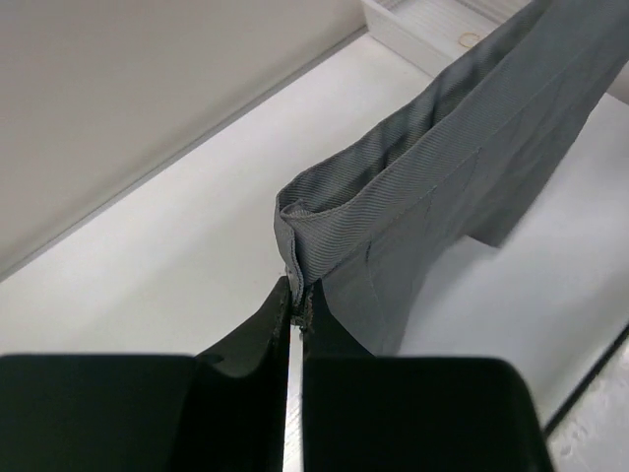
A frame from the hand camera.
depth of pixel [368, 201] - 14.2 cm.
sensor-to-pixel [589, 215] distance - 62.4 cm.
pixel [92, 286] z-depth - 62.1 cm.
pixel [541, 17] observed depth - 17.1 cm.
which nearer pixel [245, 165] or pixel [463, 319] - Pixel [463, 319].
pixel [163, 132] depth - 67.8 cm.
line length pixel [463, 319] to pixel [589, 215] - 28.5 cm.
